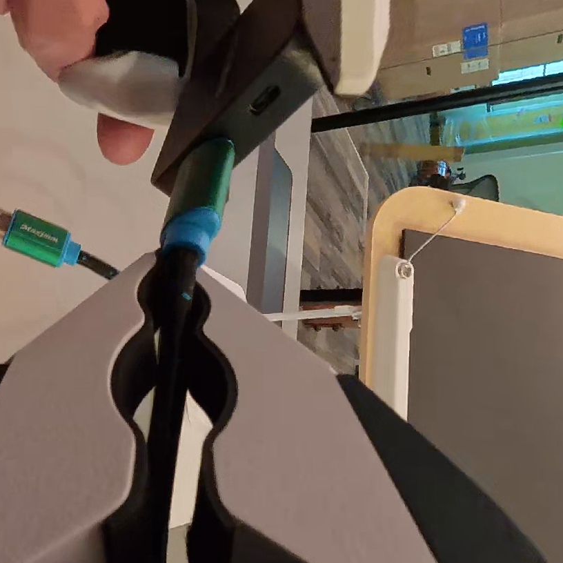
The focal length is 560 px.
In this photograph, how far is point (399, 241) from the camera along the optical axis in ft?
1.464

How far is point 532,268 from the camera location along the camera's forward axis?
490 mm

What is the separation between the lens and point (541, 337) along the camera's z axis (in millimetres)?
482

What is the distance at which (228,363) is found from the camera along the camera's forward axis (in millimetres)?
96

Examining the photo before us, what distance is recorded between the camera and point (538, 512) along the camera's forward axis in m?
0.450

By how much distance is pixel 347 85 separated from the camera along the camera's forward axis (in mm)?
109

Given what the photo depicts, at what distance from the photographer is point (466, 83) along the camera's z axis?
4.117 meters

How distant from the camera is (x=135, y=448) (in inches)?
2.96

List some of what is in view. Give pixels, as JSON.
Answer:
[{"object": "black cable", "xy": [167, 381]}]
